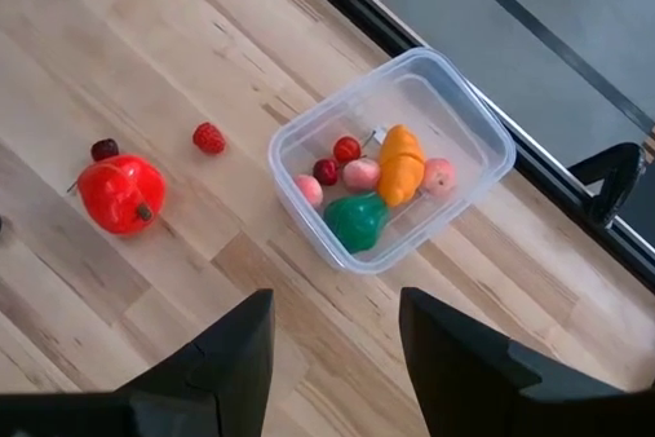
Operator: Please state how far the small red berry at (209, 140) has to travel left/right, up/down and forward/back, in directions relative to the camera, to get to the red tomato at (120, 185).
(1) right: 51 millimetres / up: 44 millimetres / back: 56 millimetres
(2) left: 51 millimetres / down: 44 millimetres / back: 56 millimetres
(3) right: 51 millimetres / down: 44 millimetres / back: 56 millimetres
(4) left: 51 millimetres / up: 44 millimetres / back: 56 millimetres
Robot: (2) left: 51 millimetres / down: 44 millimetres / back: 56 millimetres
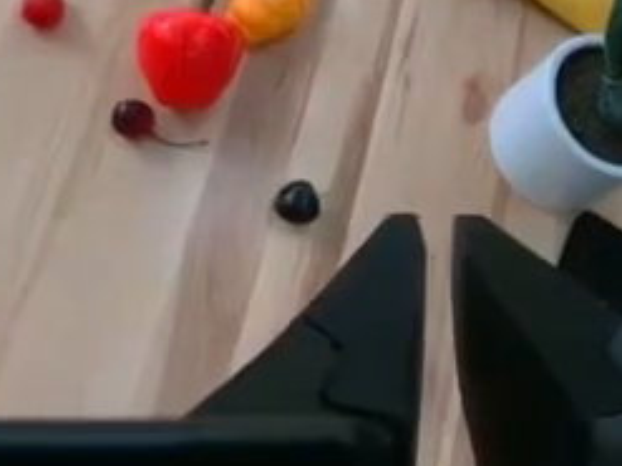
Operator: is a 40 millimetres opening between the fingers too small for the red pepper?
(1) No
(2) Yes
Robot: (2) Yes
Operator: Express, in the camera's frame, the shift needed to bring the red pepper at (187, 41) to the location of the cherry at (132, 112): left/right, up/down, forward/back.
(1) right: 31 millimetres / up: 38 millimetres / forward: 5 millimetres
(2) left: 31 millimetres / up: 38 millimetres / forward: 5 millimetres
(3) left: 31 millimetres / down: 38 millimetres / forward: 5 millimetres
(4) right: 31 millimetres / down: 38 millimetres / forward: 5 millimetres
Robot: (3) left: 31 millimetres / down: 38 millimetres / forward: 5 millimetres
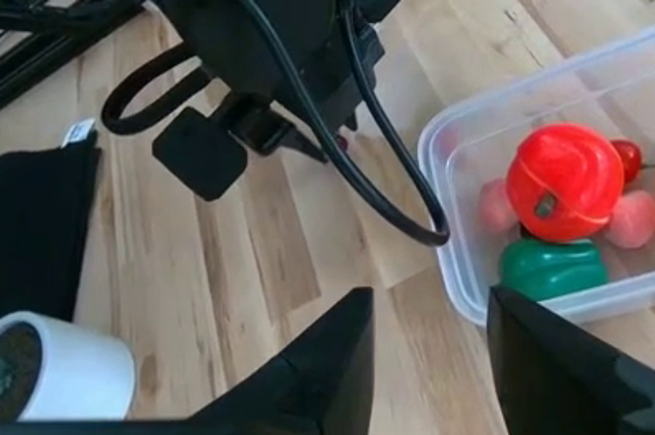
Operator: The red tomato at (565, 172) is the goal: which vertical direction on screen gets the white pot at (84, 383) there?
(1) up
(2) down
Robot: (1) up
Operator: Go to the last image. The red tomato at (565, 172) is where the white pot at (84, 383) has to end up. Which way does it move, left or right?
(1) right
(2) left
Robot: (1) right
